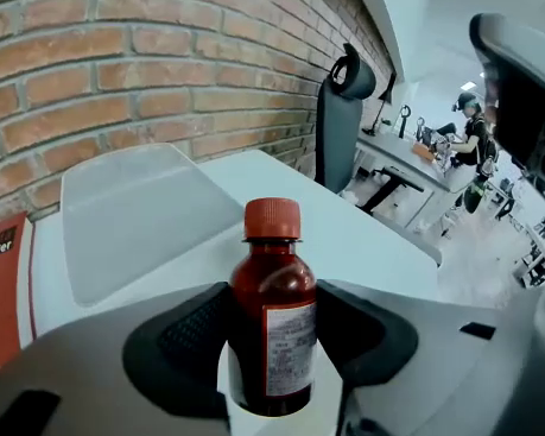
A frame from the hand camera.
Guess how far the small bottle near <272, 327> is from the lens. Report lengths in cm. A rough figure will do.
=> 9 cm
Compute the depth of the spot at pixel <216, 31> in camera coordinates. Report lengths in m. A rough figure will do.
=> 0.23 m
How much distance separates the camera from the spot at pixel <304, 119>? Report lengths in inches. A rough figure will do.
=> 26 in
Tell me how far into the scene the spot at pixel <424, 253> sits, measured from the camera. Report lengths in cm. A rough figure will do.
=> 35 cm
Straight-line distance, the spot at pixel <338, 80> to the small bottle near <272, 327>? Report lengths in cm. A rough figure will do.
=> 85 cm
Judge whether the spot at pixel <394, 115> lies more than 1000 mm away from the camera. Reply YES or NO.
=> YES
